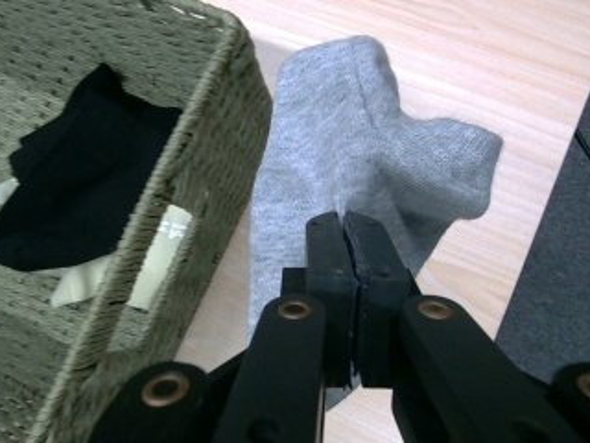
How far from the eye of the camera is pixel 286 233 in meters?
0.145

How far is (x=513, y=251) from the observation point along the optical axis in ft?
0.849

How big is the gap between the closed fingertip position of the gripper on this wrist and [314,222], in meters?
0.009

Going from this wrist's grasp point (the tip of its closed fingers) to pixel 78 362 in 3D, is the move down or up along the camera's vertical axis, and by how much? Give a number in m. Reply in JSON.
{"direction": "down", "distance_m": 0.054}

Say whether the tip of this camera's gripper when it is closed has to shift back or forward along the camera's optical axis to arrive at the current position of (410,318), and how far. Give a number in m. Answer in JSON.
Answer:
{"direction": "back", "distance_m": 0.043}

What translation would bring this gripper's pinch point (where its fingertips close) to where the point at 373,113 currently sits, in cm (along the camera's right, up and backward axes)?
(1.4, 4.2, -1.8)

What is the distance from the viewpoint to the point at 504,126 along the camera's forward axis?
0.272m

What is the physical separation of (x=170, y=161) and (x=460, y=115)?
0.671 ft

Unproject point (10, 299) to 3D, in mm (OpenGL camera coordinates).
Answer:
(-215, -59, -307)

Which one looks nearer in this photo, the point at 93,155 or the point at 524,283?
the point at 93,155

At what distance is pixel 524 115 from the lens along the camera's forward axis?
0.889 feet

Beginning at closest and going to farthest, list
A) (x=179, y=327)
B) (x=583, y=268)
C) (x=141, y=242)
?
1. (x=141, y=242)
2. (x=179, y=327)
3. (x=583, y=268)

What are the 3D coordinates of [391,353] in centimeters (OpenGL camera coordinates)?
(1.9, -2.6, -7.9)

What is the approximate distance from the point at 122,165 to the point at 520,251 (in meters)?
0.280

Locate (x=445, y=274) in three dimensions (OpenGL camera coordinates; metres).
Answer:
(0.100, -0.035, -0.264)

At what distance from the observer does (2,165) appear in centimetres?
32.5

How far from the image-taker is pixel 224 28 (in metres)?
0.189

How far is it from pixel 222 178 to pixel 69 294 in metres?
0.145

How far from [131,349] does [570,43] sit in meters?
0.344

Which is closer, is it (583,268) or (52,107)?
(52,107)

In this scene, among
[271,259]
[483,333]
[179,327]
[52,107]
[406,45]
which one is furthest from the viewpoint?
[52,107]

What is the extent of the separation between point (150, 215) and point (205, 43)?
3.84 inches

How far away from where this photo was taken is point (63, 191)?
26.7cm

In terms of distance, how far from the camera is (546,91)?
271 mm

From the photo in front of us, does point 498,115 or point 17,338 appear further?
point 17,338

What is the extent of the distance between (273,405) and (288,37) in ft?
1.000

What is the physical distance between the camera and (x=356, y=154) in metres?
0.124
